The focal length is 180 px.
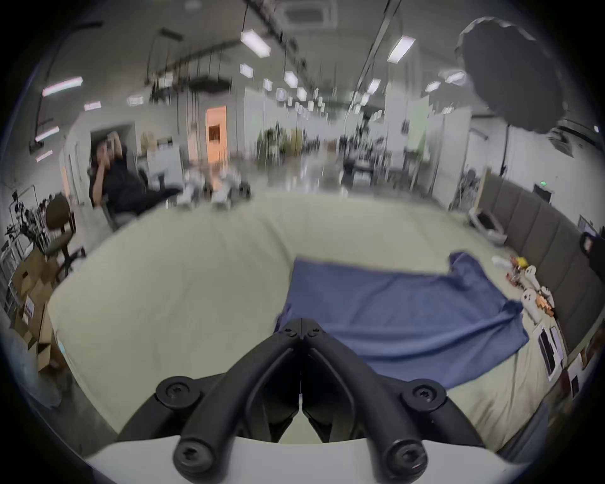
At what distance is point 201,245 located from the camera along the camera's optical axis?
0.433 metres

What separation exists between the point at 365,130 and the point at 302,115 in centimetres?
368.4

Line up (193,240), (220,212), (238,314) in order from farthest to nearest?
(220,212) → (193,240) → (238,314)

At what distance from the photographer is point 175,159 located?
1.845 meters

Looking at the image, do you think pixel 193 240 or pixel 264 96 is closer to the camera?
pixel 193 240

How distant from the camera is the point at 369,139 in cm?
341.1

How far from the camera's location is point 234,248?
427 mm

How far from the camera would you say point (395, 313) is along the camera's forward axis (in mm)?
278

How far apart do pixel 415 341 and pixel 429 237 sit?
1.390 feet

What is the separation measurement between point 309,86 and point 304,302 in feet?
25.105

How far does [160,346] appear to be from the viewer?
19.3 cm

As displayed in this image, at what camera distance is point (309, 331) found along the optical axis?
89 mm

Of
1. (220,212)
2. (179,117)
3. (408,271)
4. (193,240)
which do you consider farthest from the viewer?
(179,117)

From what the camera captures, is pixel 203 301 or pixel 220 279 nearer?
pixel 203 301

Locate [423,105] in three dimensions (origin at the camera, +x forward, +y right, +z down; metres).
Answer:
(2.603, 2.736, -3.089)

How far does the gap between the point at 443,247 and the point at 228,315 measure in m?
0.634

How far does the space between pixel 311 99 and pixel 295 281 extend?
24.595 feet

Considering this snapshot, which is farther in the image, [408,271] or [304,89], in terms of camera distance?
[304,89]

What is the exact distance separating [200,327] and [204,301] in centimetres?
5.7

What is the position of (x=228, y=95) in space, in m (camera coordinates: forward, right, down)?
(4.940, -2.813, -5.642)

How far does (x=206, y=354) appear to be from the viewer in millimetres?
202

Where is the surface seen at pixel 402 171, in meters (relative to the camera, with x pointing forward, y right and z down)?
(4.168, 2.755, -1.957)

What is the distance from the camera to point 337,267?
38.1 centimetres
